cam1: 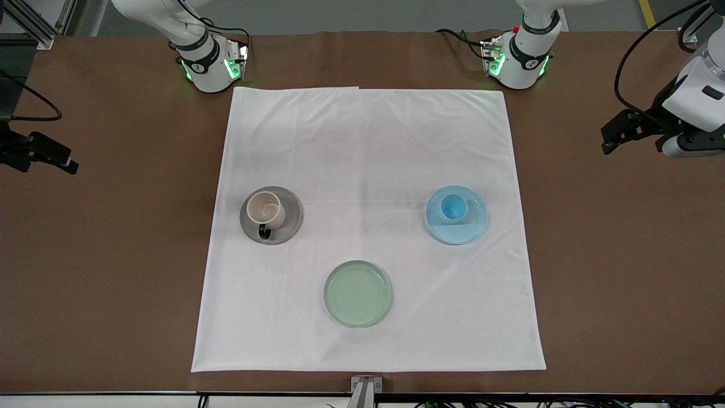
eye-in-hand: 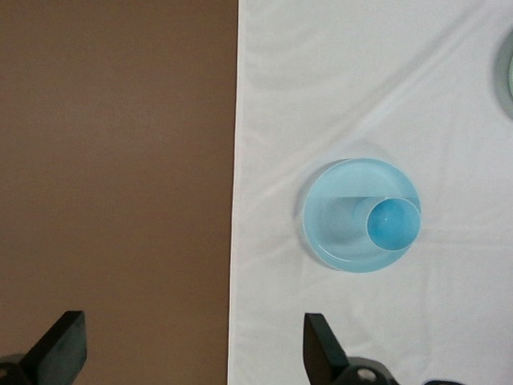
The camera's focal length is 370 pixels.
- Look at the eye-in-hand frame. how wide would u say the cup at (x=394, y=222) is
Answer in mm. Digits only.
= 97
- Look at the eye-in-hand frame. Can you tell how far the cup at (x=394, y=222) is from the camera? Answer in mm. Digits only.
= 546
